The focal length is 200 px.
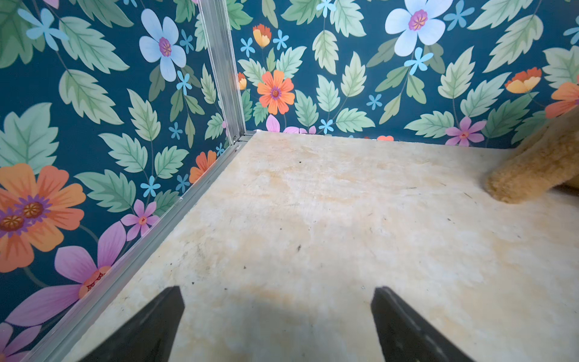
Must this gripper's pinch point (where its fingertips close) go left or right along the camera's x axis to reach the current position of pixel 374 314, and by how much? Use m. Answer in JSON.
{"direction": "right", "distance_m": 0.044}

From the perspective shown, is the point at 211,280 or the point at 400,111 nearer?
the point at 211,280

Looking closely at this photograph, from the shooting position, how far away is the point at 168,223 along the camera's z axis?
301 mm

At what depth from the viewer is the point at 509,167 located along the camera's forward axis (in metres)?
0.270

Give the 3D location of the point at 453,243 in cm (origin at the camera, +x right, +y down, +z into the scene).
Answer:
(18.4, 6.3, 21.8)

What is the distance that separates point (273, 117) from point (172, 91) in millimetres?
226

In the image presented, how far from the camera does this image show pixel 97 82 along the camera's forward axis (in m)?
0.242

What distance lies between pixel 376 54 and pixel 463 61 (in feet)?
0.458

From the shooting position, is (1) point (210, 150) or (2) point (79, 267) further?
(1) point (210, 150)

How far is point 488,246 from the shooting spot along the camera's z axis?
213mm

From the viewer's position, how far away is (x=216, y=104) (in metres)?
0.441

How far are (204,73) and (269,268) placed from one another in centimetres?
37.1

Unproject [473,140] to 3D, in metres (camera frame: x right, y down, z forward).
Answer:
(0.372, -0.075, 0.394)

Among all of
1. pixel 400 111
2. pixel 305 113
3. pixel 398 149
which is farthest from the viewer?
pixel 305 113

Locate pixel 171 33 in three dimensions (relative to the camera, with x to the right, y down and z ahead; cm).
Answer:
(-18.1, -22.5, 32.9)

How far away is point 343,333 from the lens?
164 millimetres

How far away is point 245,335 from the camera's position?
0.168m

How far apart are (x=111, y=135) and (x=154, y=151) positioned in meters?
0.063

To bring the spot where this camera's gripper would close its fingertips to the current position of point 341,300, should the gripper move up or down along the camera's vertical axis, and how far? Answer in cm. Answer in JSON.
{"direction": "down", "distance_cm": 5.1}

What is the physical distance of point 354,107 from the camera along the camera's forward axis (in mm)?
428

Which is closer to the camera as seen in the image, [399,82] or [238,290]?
[238,290]

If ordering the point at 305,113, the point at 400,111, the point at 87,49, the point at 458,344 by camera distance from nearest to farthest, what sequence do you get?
1. the point at 458,344
2. the point at 87,49
3. the point at 400,111
4. the point at 305,113

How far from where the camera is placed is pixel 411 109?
40.0cm

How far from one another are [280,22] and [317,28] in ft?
0.241

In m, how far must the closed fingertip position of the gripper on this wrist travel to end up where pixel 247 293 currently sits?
0.116

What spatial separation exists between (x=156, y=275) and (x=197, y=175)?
22.0cm

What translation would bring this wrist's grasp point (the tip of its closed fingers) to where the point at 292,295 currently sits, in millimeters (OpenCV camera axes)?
(9, 50, 95)
